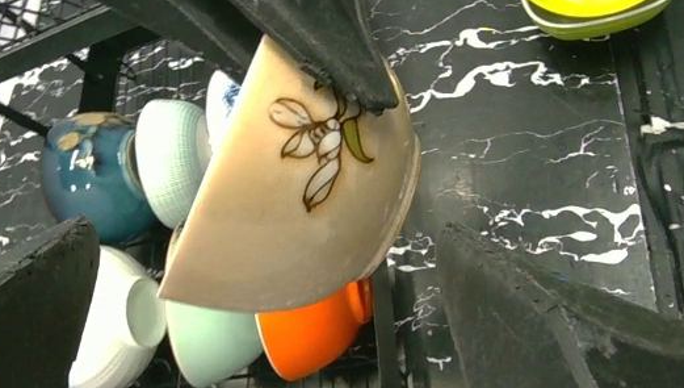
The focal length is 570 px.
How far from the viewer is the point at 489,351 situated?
11.9 cm

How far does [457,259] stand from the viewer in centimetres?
13.7

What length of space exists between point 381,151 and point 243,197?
44mm

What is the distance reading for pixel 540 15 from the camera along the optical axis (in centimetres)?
41.5

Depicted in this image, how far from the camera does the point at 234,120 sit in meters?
0.15

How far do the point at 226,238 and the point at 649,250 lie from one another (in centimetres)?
32.4

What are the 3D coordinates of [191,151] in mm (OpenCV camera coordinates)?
(-118, -33, 430)

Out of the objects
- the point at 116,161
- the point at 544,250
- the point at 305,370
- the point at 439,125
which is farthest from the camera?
the point at 439,125

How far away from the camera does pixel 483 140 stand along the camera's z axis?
1.476 feet

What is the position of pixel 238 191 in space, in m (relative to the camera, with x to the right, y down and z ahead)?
(-0.027, -0.001, 0.148)

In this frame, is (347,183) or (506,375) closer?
(506,375)

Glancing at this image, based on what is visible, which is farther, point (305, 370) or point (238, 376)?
point (238, 376)

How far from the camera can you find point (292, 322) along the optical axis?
33.7 centimetres

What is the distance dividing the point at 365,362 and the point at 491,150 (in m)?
0.18

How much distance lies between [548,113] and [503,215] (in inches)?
3.35

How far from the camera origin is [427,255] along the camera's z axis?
433 mm

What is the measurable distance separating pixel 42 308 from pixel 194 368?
270mm

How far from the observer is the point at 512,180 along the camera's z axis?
1.412ft

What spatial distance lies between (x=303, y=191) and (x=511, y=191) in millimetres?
304

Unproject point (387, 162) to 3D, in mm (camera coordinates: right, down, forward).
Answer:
(13, -9, 170)

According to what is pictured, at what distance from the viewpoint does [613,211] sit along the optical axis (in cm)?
39.9

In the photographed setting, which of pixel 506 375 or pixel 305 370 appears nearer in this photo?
pixel 506 375

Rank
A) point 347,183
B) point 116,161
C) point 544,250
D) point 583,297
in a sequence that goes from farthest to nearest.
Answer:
point 116,161
point 544,250
point 347,183
point 583,297
